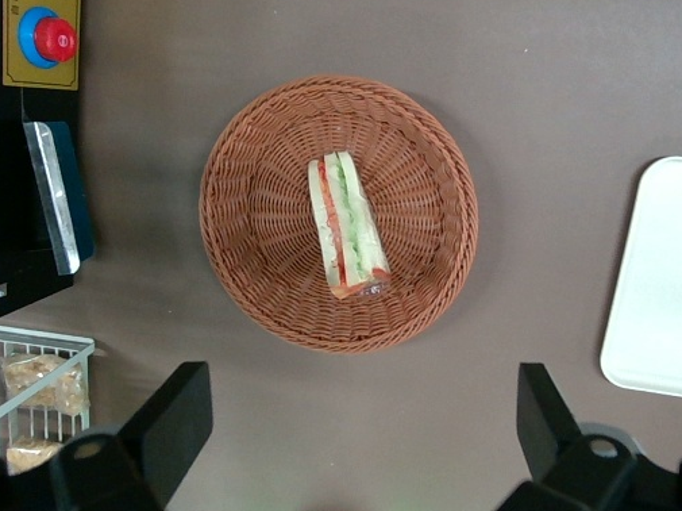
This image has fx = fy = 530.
**Question:** teleop check: sideways distance from claw to the sandwich? Round it.
**Answer:** Left 4 centimetres.

**Question:** In the direction the gripper is pointing, how far off is the sandwich? Round it.
**Answer:** 34 centimetres.

